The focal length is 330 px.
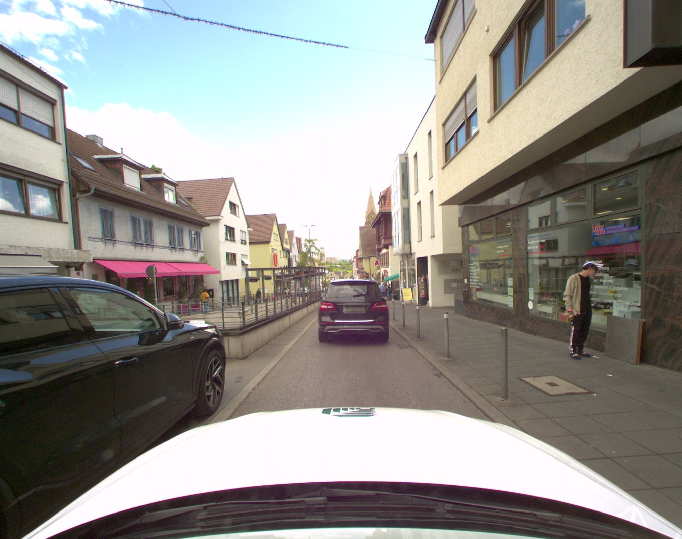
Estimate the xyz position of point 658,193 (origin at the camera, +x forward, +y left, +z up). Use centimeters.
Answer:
(479, -467, 110)

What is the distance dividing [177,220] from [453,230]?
1928cm

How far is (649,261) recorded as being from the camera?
4892mm

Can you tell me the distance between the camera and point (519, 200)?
8.45 meters

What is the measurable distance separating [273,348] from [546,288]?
765 cm

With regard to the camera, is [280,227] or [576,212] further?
[280,227]

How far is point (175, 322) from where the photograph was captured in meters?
2.99

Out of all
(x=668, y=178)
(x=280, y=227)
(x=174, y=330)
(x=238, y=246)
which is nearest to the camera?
(x=174, y=330)

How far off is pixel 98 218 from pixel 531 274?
19.1m

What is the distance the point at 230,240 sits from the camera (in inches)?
1346

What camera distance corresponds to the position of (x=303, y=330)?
36.4 feet

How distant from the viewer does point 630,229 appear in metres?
5.28

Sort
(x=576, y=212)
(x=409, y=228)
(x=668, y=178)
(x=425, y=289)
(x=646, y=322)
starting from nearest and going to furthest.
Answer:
(x=668, y=178) → (x=646, y=322) → (x=576, y=212) → (x=425, y=289) → (x=409, y=228)

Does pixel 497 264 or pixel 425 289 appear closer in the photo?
pixel 497 264

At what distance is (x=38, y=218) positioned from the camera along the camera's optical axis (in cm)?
1355

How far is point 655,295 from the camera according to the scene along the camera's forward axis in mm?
4837

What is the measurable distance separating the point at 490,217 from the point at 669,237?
5.72 meters

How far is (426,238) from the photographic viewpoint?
1865 cm

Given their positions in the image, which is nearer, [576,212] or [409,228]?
[576,212]

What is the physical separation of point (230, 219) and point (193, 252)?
8599 mm

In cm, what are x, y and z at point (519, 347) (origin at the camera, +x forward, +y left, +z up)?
(672, -375, -163)

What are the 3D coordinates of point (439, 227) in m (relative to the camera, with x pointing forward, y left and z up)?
(16.09, -4.87, 2.01)

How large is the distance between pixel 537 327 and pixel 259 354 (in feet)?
21.9
